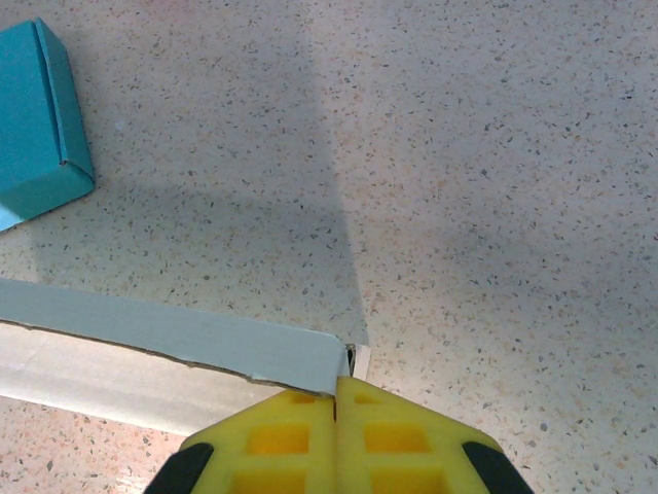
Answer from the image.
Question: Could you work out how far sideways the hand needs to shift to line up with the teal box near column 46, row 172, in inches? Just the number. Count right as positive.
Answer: -7.1

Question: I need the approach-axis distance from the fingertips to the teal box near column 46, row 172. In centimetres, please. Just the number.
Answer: 17.7

